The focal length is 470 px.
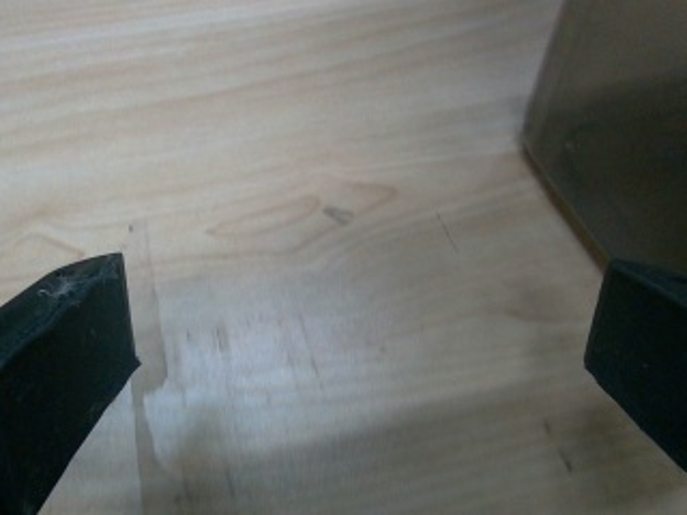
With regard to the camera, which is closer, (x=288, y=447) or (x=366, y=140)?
(x=288, y=447)

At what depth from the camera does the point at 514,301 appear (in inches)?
5.38

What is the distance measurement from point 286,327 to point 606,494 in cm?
8.7

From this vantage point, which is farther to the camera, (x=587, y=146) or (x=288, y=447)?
(x=587, y=146)

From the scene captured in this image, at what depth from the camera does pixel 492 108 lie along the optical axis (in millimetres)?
179

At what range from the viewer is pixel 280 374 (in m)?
0.122

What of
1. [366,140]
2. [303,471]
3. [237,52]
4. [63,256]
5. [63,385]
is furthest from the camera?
[237,52]

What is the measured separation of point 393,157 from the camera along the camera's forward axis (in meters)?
0.164

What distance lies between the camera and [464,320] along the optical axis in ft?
0.435

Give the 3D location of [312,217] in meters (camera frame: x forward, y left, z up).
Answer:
(0.149, 0.010, 0.013)

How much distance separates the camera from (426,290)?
0.137 m

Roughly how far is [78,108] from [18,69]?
3.9 centimetres

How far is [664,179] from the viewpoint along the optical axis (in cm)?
12.4

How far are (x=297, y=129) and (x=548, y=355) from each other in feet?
0.361

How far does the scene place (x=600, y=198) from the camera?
0.143 metres

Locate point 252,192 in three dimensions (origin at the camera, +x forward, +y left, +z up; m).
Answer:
(0.153, 0.030, 0.022)

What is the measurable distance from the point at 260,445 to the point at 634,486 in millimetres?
89
